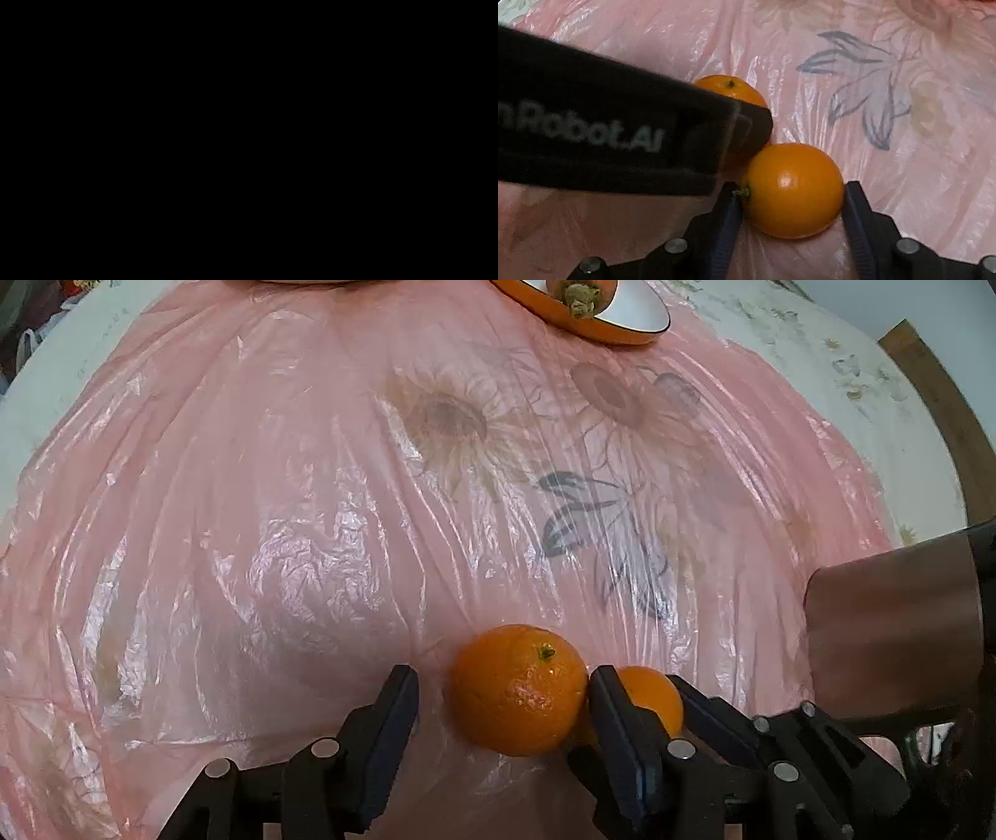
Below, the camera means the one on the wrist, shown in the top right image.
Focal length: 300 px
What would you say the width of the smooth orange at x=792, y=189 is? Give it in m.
0.037 m
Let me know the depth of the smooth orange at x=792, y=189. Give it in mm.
100 mm
